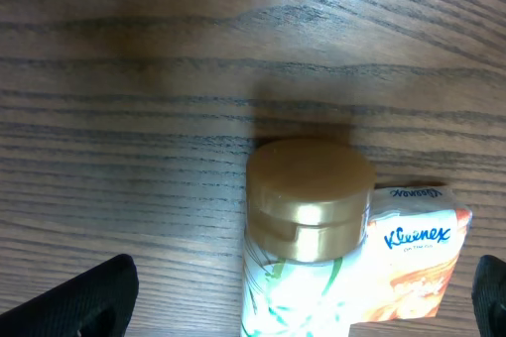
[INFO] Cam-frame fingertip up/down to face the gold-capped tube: up
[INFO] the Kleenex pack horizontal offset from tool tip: right by 5 centimetres
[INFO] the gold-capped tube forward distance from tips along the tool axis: 2 centimetres
